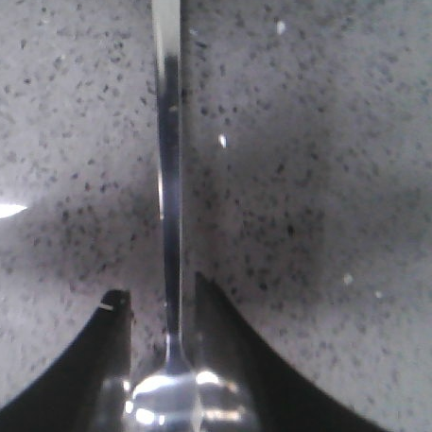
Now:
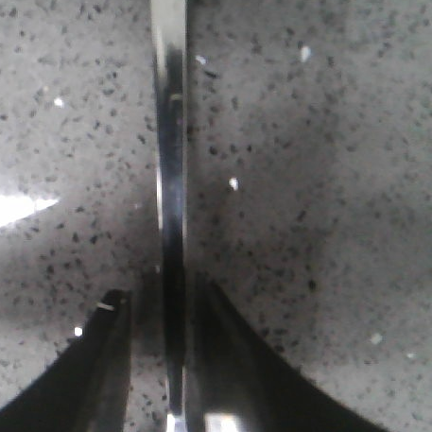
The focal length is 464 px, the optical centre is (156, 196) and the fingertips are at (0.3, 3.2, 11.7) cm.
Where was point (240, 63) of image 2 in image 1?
[226, 36]
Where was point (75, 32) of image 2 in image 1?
[87, 9]
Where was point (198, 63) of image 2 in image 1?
[190, 35]
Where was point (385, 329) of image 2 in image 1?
[355, 270]
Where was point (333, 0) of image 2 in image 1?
out of view
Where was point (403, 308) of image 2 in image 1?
[370, 251]
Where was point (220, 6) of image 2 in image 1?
out of view
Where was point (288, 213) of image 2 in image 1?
[269, 165]
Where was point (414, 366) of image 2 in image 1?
[382, 304]
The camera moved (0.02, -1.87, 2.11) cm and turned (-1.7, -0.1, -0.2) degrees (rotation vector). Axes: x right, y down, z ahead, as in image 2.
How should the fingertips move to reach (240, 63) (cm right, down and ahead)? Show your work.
In image 1: (226, 36)
Lens distortion: small
With the camera's turn undone = (226, 36) rotated by (1.7, 0.1, 0.2) degrees = (228, 21)
Disparity in y = 21 - 63 = -42 px
Pixels from centre = 21 - 196 = -175 px
Depth = (focal length * move down - pixels from centre * move ahead) / disparity = (464 * (-1.87) - (-175) * 2.11) / (-42) = (-867.68 - (-369.25)) / (-42) = -498.43 / (-42) = 11.9 cm
Right of the camera = (x - centre x) * depth / focal length = (240 - 156) * 11.9 / 464 = 2.2 cm
Down from the camera = (y - centre y) * depth / focal length = (63 - 196) * 11.9 / 464 = -3.4 cm
Offset = (right, down, depth) - fingertips = (2.2, -3.4, 11.9) - (0.3, 3.2, 11.7) = (1.9, -6.6, 0.2) cm
Between the fingers? no
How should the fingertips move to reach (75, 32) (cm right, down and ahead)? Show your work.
In image 1: (87, 9)
Lens distortion: small
With the camera's turn undone = (87, 9) rotated by (1.7, 0.1, 0.2) degrees = (88, -7)
Disparity in y = -7 - 32 = -39 px
Pixels from centre = -7 - 196 = -203 px
Depth = (focal length * move down - pixels from centre * move ahead) / disparity = (464 * (-1.87) - (-203) * 2.11) / (-39) = (-867.68 - (-428.33)) / (-39) = -439.35 / (-39) = 11.3 cm
Right of the camera = (x - centre x) * depth / focal length = (75 - 156) * 11.3 / 464 = -2.0 cm
Down from the camera = (y - centre y) * depth / focal length = (32 - 196) * 11.3 / 464 = -4.0 cm
Offset = (right, down, depth) - fingertips = (-2.0, -4.0, 11.3) - (0.3, 3.2, 11.7) = (-2.3, -7.2, -0.4) cm
Between the fingers? no
